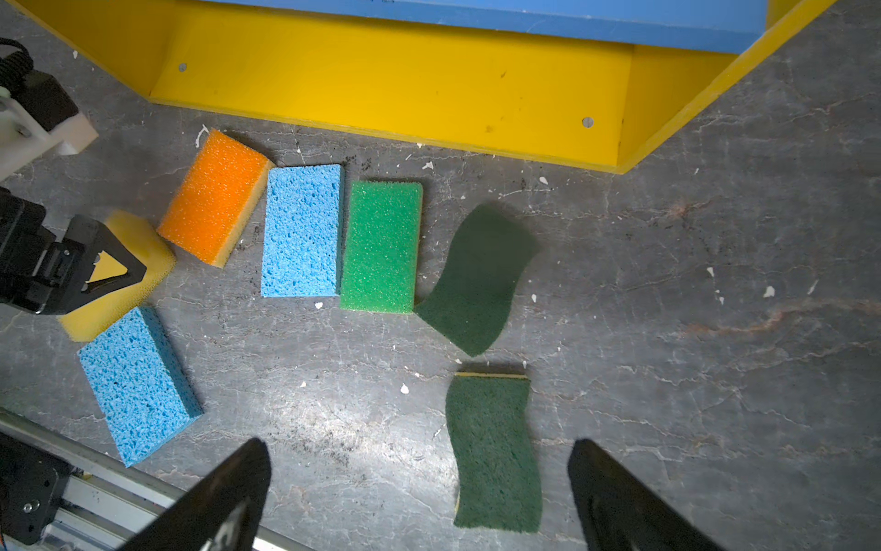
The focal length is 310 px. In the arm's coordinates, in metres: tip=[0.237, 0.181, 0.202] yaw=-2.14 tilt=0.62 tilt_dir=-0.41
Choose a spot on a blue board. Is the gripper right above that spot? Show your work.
Blue board: at (711, 25)
Going straight down, the gripper lands at: (442, 366)
Gap right in the picture ≈ 0.137 m
Gap up in the picture ≈ 0.168 m
Picture right, in the arm's axes = (cos(yaw), sin(yaw)) = (cos(-2.14), sin(-2.14)) = (-0.539, -0.842)
Picture up, in the arm's axes = (-sin(yaw), cos(yaw)) = (0.842, -0.539)
Move = gap right × picture right + gap up × picture up = 0.137 × (-0.539, -0.842) + 0.168 × (0.842, -0.539) = (0.068, -0.206) m
Target = tip + move = (0.237, 0.181) + (0.068, -0.206) = (0.305, -0.025) m
Distance to move = √(0.068² + (-0.206)²) = 0.217 m
Lined up (within 0.02 m)? 0.217 ≥ 0.02, so no
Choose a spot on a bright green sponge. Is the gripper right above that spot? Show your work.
Bright green sponge: at (383, 203)
Going straight down, the gripper lands at: (442, 366)
Gap right in the picture ≈ -0.052 m
Gap up in the picture ≈ 0.140 m
Picture right, in the arm's axes = (cos(yaw), sin(yaw)) = (cos(-2.14), sin(-2.14)) = (-0.539, -0.842)
Picture up, in the arm's axes = (-sin(yaw), cos(yaw)) = (0.842, -0.539)
Move = gap right × picture right + gap up × picture up = -0.052 × (-0.539, -0.842) + 0.140 × (0.842, -0.539) = (0.146, -0.032) m
Target = tip + move = (0.237, 0.181) + (0.146, -0.032) = (0.383, 0.149) m
Distance to move = √(0.146² + (-0.032)²) = 0.149 m
Lined up (within 0.02 m)? 0.149 ≥ 0.02, so no
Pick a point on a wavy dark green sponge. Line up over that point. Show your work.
Wavy dark green sponge: at (500, 485)
Going straight down, the gripper lands at: (442, 366)
Gap right in the picture ≈ 0.048 m
Gap up in the picture ≈ -0.084 m
Picture right, in the arm's axes = (cos(yaw), sin(yaw)) = (cos(-2.14), sin(-2.14)) = (-0.539, -0.842)
Picture up, in the arm's axes = (-sin(yaw), cos(yaw)) = (0.842, -0.539)
Move = gap right × picture right + gap up × picture up = 0.048 × (-0.539, -0.842) + (-0.084) × (0.842, -0.539) = (-0.097, 0.005) m
Target = tip + move = (0.237, 0.181) + (-0.097, 0.005) = (0.140, 0.186) m
Distance to move = √((-0.097)² + 0.005²) = 0.097 m
Lined up already (within 0.02 m)? 0.097 ≥ 0.02, so no
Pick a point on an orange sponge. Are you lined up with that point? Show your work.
Orange sponge: at (224, 182)
Going straight down, the gripper lands at: (442, 366)
Gap right in the picture ≈ -0.213 m
Gap up in the picture ≈ 0.168 m
Picture right, in the arm's axes = (cos(yaw), sin(yaw)) = (cos(-2.14), sin(-2.14)) = (-0.539, -0.842)
Picture up, in the arm's axes = (-sin(yaw), cos(yaw)) = (0.842, -0.539)
Move = gap right × picture right + gap up × picture up = -0.213 × (-0.539, -0.842) + 0.168 × (0.842, -0.539) = (0.256, 0.089) m
Target = tip + move = (0.237, 0.181) + (0.256, 0.089) = (0.493, 0.270) m
Distance to move = √(0.256² + 0.089²) = 0.271 m
Lined up (within 0.02 m)? 0.271 ≥ 0.02, so no
